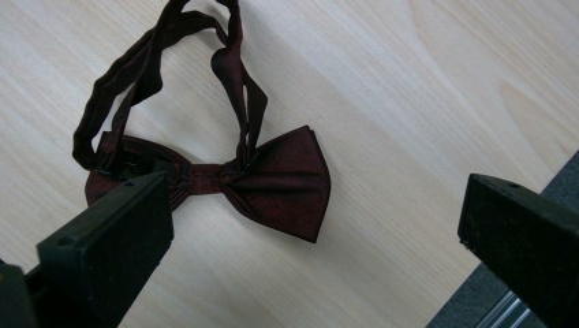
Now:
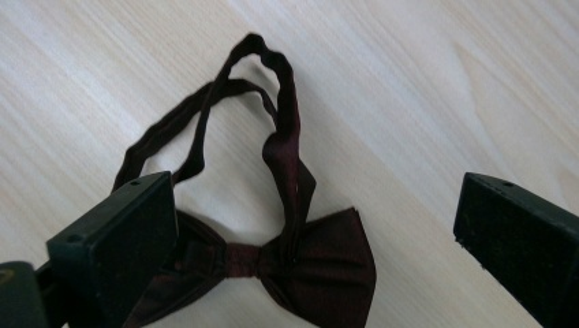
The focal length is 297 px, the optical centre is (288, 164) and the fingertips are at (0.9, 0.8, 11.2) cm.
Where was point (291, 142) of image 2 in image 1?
[233, 50]
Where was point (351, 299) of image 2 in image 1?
[307, 203]
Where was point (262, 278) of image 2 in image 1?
[224, 189]
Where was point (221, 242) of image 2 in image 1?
[186, 163]
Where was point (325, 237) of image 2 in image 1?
[281, 152]
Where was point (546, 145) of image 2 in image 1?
[487, 61]
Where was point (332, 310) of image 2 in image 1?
[290, 214]
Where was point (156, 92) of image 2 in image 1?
[121, 35]
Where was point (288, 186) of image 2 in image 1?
[236, 91]
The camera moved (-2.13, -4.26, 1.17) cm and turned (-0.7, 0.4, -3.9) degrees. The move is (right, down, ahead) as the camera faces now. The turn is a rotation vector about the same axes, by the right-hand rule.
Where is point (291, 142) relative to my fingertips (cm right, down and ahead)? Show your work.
Match in image 1: (233, 50)
Lens distortion: small
With the camera's turn undone = (233, 50) rotated by (0.7, -0.4, 3.9) degrees = (239, 42)
Shift in y = 42 − 142 = -100 px
Pixels from centre = 42 − 164 = -122 px
Depth = (focal length × move down − pixels from centre × move ahead) ÷ shift = (297 × (-4.26) − (-122) × 1.17) ÷ (-100) = (-1265.22 − (-142.74)) ÷ (-100) = -1122.48 ÷ (-100) = 11.2 cm
Right of the camera = (x − centre x) × depth ÷ focal length = (291 − 288) × 11.2 ÷ 297 = 0.1 cm
Down from the camera = (y − centre y) × depth ÷ focal length = (142 − 164) × 11.2 ÷ 297 = -0.8 cm
Offset = (right, down, depth) − fingertips = (0.1, -0.8, 11.2) − (0.9, 0.8, 11.2) = (-0.8, -1.6, 0.0) cm
Would the fingertips close on that exact spot? maybe
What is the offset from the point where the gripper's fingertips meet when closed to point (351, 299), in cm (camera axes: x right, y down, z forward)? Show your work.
Match in image 1: (307, 203)
Lens distortion: small
With the camera's turn undone = (307, 203) rotated by (0.7, -0.4, 3.9) degrees = (302, 200)
Shift in y = 200 − 299 = -99 px
Pixels from centre = 200 − 164 = 36 px
Depth = (focal length × move down − pixels from centre × move ahead) ÷ shift = (297 × (-4.26) − 36 × 1.17) ÷ (-99) = (-1265.22 − 42.12) ÷ (-99) = -1307.34 ÷ (-99) = 13.2 cm
Right of the camera = (x − centre x) × depth ÷ focal length = (351 − 288) × 13.2 ÷ 297 = 2.8 cm
Down from the camera = (y − centre y) × depth ÷ focal length = (299 − 164) × 13.2 ÷ 297 = 6.0 cm
Offset = (right, down, depth) − fingertips = (2.8, 6.0, 13.2) − (0.9, 0.8, 11.2) = (1.9, 5.2, 2.0) cm
Would the fingertips close on that exact spot? no
